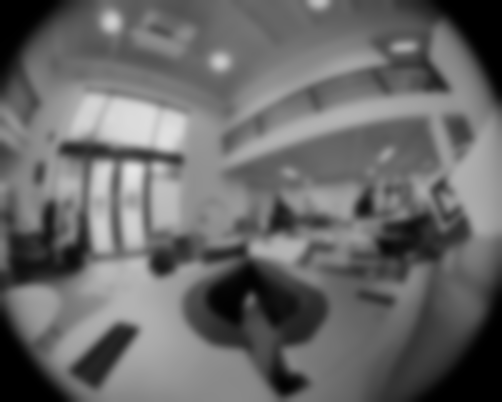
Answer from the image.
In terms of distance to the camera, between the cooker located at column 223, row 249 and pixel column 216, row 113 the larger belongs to pixel column 216, row 113.
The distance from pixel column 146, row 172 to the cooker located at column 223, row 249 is 446 centimetres.
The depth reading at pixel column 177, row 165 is 411 centimetres.
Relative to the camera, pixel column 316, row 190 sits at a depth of 881 centimetres.
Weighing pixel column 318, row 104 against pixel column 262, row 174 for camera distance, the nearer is pixel column 318, row 104.
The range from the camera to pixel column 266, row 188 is 786 centimetres.
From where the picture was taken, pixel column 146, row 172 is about 327 centimetres away.
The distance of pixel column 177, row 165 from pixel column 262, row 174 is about 484 centimetres.
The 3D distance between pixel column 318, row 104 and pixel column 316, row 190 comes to 734 centimetres.
